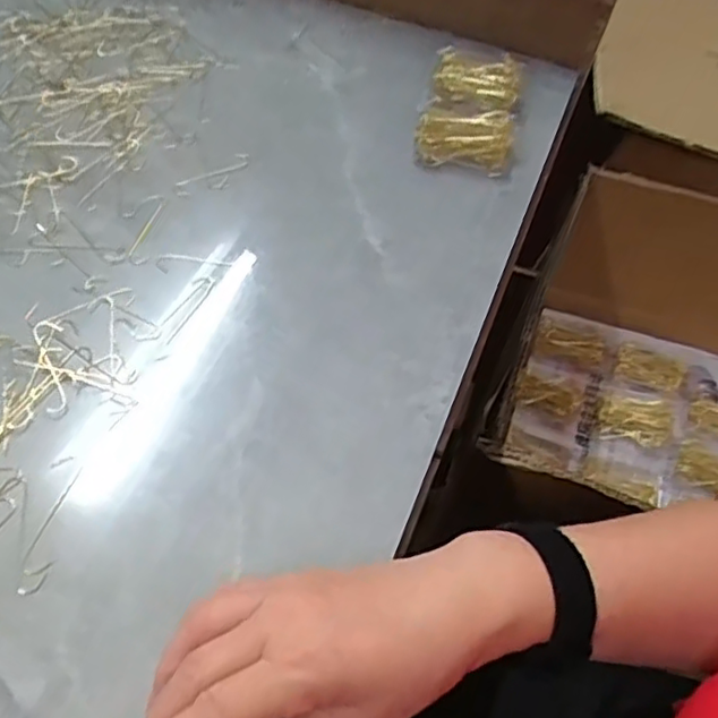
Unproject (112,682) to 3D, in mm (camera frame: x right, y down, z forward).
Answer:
(-108, 141, 315)

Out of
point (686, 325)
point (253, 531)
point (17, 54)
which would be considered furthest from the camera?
point (686, 325)

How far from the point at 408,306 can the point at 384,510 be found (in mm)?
135

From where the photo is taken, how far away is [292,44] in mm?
622

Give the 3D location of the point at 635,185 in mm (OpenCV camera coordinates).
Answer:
(245, -154, 636)

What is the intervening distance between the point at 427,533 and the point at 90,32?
49.8 centimetres

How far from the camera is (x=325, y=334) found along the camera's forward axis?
0.433 metres

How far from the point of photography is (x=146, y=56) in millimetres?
591

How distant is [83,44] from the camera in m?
0.601

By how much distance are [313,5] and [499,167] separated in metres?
0.251

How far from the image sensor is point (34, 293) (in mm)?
439

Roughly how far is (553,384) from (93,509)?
0.509 m

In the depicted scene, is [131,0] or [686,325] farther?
[686,325]

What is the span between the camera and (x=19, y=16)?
607 mm

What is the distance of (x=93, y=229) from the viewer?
1.558 feet

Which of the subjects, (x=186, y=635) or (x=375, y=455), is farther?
(x=375, y=455)

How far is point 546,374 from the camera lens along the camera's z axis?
74.9 centimetres

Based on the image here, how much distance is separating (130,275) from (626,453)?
0.493m

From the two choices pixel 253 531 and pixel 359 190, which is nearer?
pixel 253 531

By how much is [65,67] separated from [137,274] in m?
0.239

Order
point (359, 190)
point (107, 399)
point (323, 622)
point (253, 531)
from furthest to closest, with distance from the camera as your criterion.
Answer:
point (359, 190) > point (107, 399) > point (253, 531) > point (323, 622)

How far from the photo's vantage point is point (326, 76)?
1.957 feet

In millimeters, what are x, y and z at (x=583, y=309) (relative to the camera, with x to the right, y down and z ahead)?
(244, -54, 783)
